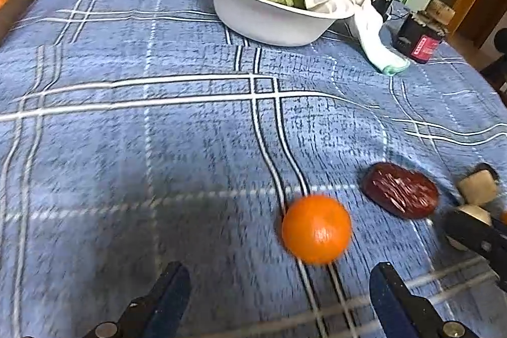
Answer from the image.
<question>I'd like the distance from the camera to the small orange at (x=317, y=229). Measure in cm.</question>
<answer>13.8</answer>
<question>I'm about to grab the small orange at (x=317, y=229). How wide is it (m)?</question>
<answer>0.034</answer>
